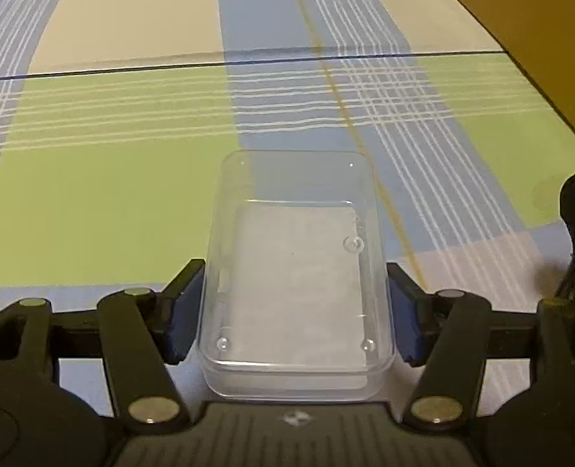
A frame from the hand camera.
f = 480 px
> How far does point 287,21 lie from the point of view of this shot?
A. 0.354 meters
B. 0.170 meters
A
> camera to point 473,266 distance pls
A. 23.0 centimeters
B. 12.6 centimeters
A
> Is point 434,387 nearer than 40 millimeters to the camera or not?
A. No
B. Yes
A
